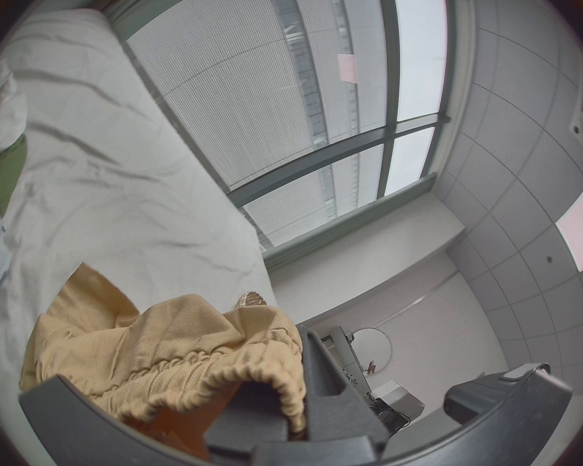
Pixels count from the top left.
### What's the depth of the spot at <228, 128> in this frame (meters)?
1.036 meters or so.

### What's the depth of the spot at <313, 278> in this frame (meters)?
2.075 meters or so.

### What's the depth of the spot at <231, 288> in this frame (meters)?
0.700 meters or so.

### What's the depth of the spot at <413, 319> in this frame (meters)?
2.015 meters or so.

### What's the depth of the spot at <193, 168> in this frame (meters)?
0.859 meters or so.

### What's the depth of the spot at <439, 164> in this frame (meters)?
1.824 meters or so.

